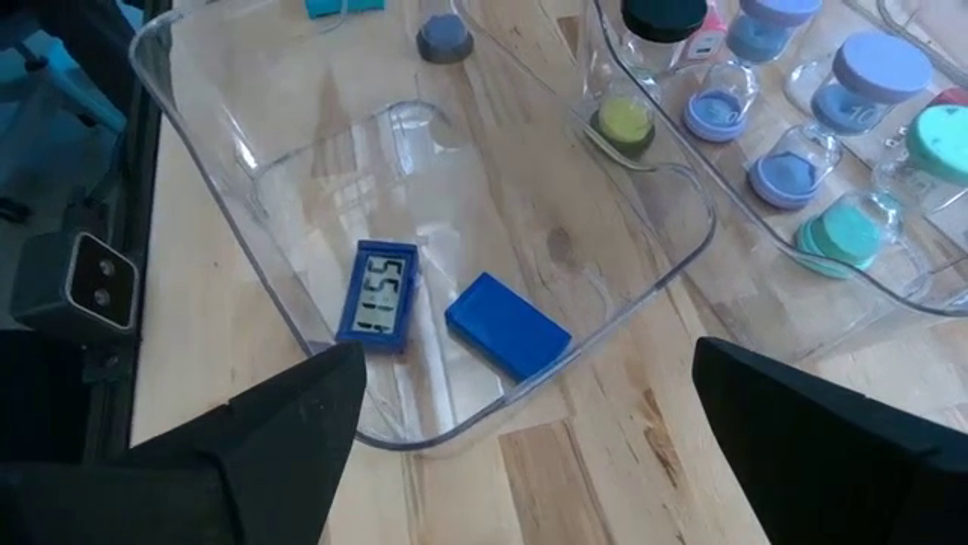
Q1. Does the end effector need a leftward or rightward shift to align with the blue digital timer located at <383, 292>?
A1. Left.

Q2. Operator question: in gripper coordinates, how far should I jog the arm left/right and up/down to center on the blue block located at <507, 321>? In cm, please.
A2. Left: 0.4 centimeters / down: 6.0 centimeters.

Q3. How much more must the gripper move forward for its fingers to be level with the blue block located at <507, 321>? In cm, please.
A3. 14.0 centimeters.

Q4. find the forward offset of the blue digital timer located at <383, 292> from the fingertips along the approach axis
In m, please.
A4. 0.152 meters.

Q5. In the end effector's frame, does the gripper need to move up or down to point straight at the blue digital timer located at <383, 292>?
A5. Down.

